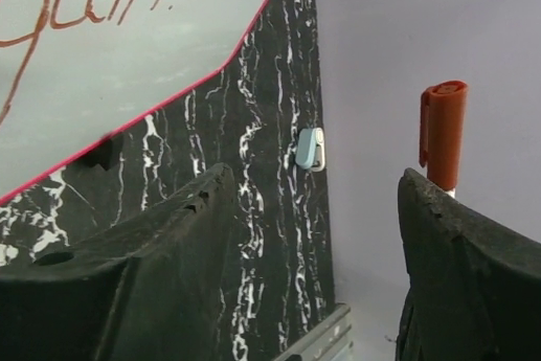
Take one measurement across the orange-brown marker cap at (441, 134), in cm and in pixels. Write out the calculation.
Actual size ~ 1.4 cm
Endpoints: (420, 132), (462, 136)
Size in pixels = sqrt((462 - 420)**2 + (136 - 132)**2) = 42 px
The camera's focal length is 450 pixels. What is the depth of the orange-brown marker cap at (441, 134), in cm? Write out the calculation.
Depth = focal length * actual size / size in pixels = 450 * 1.4 / 42 = 15.0 cm
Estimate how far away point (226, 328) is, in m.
0.477
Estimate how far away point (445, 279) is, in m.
0.091
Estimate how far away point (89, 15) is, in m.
0.207
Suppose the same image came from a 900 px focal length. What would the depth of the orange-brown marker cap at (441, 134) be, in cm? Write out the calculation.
Depth = focal length * actual size / size in pixels = 900 * 1.4 / 42 = 30.0 cm
